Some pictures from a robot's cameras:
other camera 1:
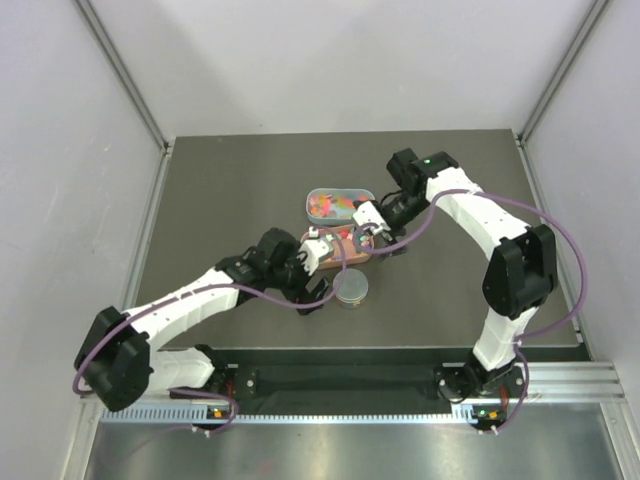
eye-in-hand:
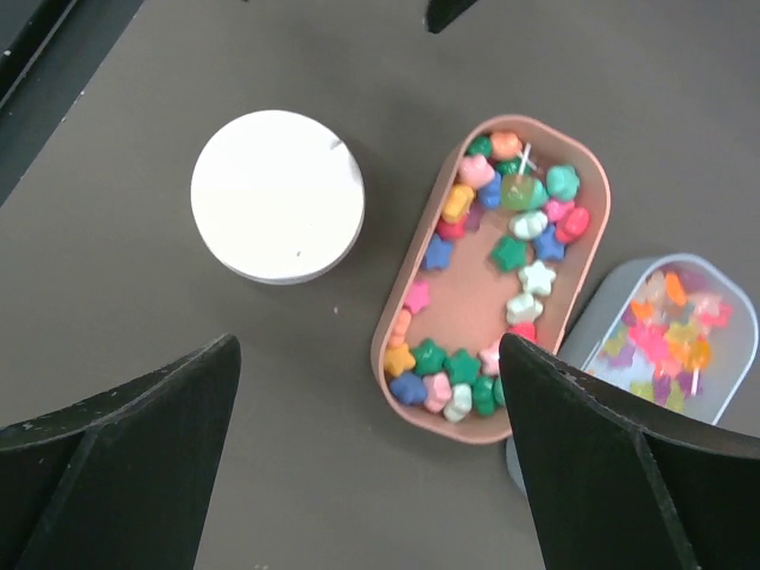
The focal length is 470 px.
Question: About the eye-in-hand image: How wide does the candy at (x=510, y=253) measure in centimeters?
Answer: 2.2

